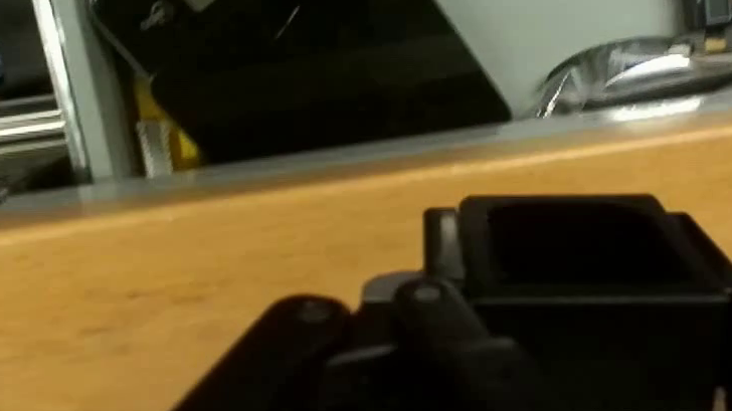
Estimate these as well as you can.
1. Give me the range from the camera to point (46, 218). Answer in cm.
31.0 centimetres
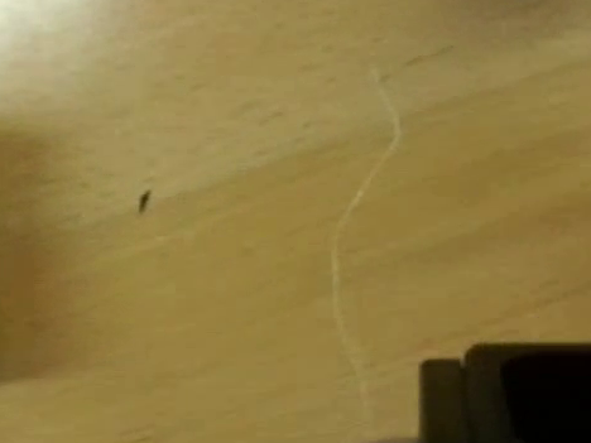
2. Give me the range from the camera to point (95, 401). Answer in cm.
24.5 centimetres
